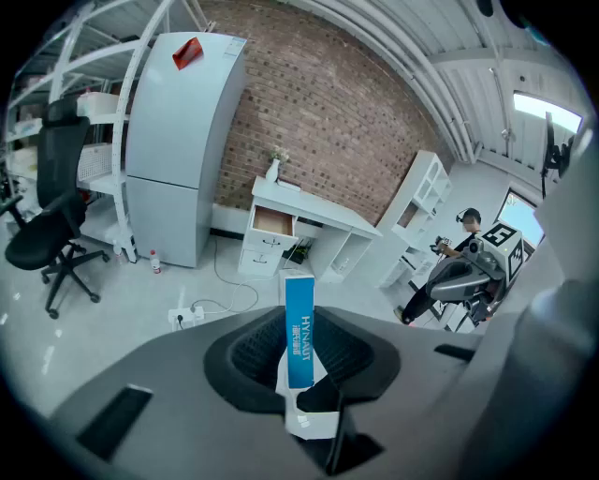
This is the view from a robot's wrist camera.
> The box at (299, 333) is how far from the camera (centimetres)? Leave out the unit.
9.8
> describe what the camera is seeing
A wrist-type view of a room with a brick wall, a tall fridge, a black office chair, a white desk with a drawer pulled out, a person in a cap on the right, and a blue and white item at the gripper.
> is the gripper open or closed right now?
It's partly open, with a blue and white item between its jaws.
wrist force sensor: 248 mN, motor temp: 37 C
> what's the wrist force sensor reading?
The wrist force sensor reads 248 mN.
